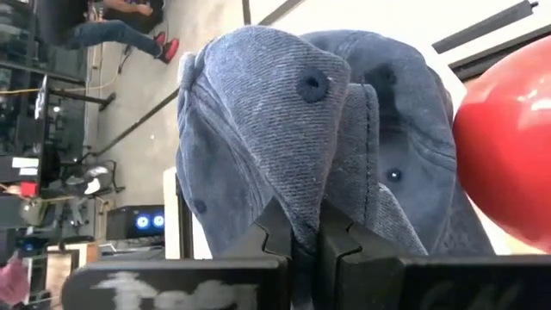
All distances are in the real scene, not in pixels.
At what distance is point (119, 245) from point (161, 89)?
1.627 metres

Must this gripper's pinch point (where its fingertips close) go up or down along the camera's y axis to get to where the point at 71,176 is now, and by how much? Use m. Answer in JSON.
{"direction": "down", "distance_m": 0.248}

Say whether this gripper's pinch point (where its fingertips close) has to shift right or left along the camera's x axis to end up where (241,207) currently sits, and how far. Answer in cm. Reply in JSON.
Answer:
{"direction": "left", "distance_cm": 2.5}

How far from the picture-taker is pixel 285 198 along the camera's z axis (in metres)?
0.085

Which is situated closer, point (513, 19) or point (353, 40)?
point (353, 40)

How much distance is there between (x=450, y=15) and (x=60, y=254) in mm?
1984

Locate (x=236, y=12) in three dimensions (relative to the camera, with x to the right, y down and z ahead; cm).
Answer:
(-28.0, -106.7, 208.0)

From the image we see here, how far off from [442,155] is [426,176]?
0.013 metres

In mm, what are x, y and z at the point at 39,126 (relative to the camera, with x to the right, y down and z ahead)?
(-2943, -370, 3479)

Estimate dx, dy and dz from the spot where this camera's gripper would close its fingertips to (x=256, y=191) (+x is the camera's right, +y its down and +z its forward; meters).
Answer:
(-0.018, -0.004, 0.007)

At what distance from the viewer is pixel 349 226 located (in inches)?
2.85

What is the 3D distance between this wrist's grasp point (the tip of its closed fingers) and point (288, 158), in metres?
0.030

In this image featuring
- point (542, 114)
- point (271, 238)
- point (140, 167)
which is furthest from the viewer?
point (140, 167)

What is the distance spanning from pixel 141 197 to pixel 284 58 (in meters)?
3.136

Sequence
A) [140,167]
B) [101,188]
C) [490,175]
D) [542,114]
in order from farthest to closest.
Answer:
[101,188] → [140,167] → [490,175] → [542,114]

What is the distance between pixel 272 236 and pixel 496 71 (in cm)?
16.6

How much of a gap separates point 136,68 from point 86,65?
115.4 cm

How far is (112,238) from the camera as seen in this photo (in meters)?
2.024

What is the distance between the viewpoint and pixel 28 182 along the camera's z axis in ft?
11.430

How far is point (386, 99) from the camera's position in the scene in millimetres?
152

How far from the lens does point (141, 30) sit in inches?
120.87

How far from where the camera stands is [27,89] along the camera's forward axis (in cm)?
351.8

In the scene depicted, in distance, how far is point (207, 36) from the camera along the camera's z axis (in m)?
2.330

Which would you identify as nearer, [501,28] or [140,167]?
[501,28]

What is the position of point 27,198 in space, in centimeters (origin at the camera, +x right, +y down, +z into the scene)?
(-310.6, 53.9, 349.2)

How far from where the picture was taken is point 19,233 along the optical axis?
3456 millimetres

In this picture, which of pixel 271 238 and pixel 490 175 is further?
pixel 490 175
